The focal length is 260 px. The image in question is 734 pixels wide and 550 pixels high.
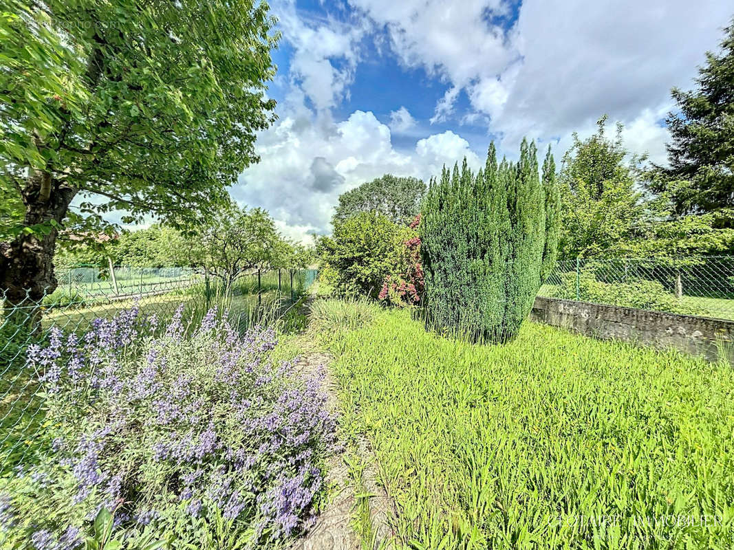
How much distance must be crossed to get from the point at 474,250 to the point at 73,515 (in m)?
5.08

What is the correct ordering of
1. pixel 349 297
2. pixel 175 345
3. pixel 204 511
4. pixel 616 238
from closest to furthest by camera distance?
pixel 204 511, pixel 175 345, pixel 349 297, pixel 616 238

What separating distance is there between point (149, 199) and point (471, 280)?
578cm

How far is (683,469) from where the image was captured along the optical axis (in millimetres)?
1635

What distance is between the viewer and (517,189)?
4562mm

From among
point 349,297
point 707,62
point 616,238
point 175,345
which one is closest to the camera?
point 175,345

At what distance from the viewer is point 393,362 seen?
135 inches

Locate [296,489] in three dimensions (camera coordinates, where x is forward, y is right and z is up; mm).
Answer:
(1636, -443, -1358)

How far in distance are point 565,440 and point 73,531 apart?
9.92ft

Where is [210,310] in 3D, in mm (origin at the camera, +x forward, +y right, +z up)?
(2828, -1713, -387)

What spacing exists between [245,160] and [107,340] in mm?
4197

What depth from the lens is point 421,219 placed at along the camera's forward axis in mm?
5680

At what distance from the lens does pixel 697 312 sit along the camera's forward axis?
18.3 feet

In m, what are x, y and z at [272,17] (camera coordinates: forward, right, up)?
(5.62, -2.05, 5.59)

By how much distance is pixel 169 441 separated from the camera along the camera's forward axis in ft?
5.22

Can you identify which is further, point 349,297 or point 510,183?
point 349,297

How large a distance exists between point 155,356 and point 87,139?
353 cm

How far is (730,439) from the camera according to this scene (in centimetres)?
197

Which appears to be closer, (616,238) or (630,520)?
(630,520)

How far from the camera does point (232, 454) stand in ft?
5.39

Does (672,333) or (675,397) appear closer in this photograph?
(675,397)

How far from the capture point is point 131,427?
1.86m

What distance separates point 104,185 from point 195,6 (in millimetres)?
2817
